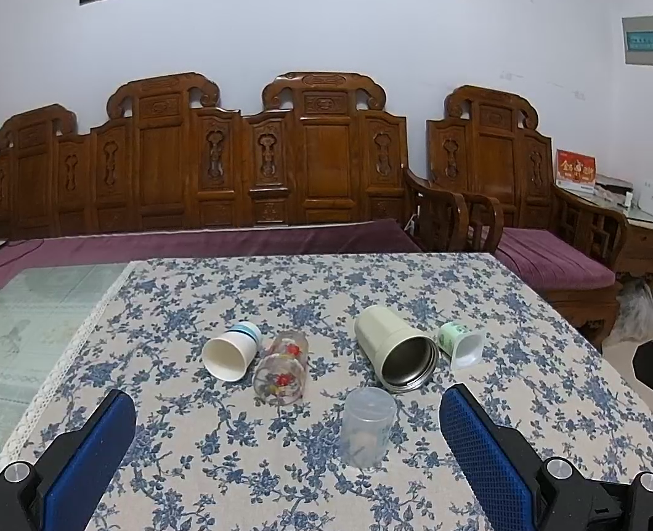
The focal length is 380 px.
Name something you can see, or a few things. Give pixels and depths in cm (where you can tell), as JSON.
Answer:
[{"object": "small green-white cup", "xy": [461, 343], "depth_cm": 55.5}, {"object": "blue floral tablecloth", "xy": [289, 512], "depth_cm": 33.0}, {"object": "white paper cup", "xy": [229, 351], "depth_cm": 51.2}, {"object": "table", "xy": [42, 320], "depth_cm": 63.0}, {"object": "clear plastic cup", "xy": [369, 435]}, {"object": "cream steel tumbler", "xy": [393, 348]}]

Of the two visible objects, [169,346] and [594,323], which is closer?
[169,346]

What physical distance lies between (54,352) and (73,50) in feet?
5.137

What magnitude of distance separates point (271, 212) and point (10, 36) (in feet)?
5.697

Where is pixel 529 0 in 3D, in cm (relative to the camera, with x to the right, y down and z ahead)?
(109.4, -137.4, 140.2)

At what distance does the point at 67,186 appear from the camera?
56.47 inches

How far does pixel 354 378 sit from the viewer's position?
54.4 cm

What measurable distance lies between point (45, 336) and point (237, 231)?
953mm

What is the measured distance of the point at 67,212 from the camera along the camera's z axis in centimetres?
145.1

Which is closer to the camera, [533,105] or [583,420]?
[583,420]

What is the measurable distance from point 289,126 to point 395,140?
0.460m

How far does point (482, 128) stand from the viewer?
1.598m

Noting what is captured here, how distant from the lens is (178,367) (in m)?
0.542

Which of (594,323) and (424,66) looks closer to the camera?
(594,323)

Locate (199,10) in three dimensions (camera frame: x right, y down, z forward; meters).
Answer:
(-0.519, -1.134, 1.321)

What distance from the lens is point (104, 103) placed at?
4.629 ft

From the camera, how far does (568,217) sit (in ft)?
5.045

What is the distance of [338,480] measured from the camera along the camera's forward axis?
37.6cm
